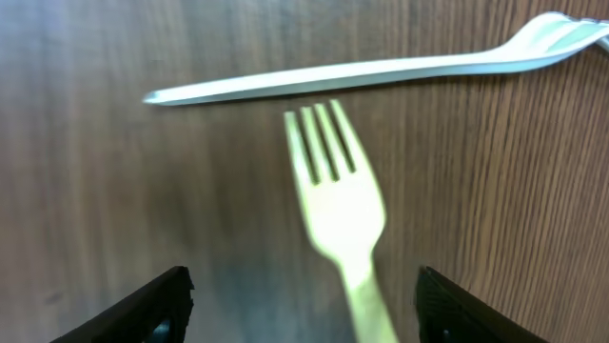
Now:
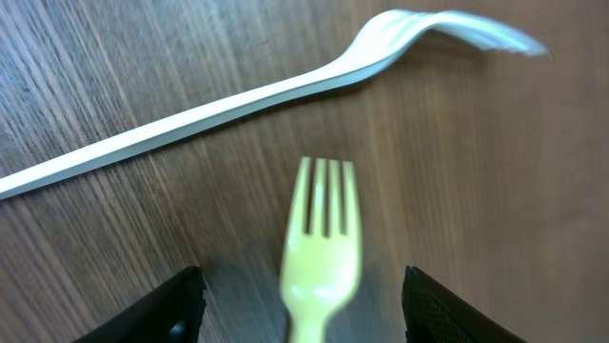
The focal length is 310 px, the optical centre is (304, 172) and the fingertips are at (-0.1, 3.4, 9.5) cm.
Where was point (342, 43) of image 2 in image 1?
[504, 34]
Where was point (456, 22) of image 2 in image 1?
out of view
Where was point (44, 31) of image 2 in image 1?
out of view
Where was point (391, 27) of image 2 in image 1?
[558, 28]
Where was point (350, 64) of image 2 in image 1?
[509, 55]
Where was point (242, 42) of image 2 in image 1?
[419, 12]
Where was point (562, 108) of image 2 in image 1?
out of view
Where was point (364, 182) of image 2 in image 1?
[482, 166]
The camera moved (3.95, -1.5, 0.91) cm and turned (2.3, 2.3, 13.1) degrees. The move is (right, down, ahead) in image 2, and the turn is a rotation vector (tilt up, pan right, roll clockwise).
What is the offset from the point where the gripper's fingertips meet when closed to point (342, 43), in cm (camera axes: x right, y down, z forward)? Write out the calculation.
In image 1: (504, 34)
Lens distortion: small
Without the rotation = (504, 34) rotated by (-2.3, -2.3, -13.1) degrees = (450, 13)
Parallax in x = 450 - 342 = 108 px
Pixels from centre = 450 - 304 = 146 px
Depth = (focal length * move right - pixels from centre * move ahead) / parallax = (310 * 3.95 - 146 * 0.91) / 108 = (1224.5 - 132.86) / 108 = 1091.64 / 108 = 10.1 cm
Right of the camera = (x - centre x) * depth / focal length = (342 - 304) * 10.1 / 310 = 1.2 cm
Down from the camera = (y - centre y) * depth / focal length = (43 - 172) * 10.1 / 310 = -4.2 cm
From the fingertips = (right, down, depth) - fingertips = (1.2, -4.2, 10.1) - (-0.1, 3.4, 9.5) = (1.3, -7.6, 0.6) cm
If I closed now, would that point be between the fingertips? no
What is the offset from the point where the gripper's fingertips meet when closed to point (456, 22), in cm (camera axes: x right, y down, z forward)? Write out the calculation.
In image 1: out of view, so can't triangulate
Depth by eye ≈ 9.9 cm
Right of the camera = (x - centre x) * depth / focal length = (456 - 304) * 9.9 / 310 = 4.9 cm
Down from the camera = (y - centre y) * depth / focal length = (22 - 172) * 9.9 / 310 = -4.8 cm
From the fingertips = (right, down, depth) - fingertips = (4.9, -4.8, 9.9) - (-0.1, 3.4, 9.5) = (5.0, -8.2, 0.4) cm
If I closed now, would that point be between the fingertips? no
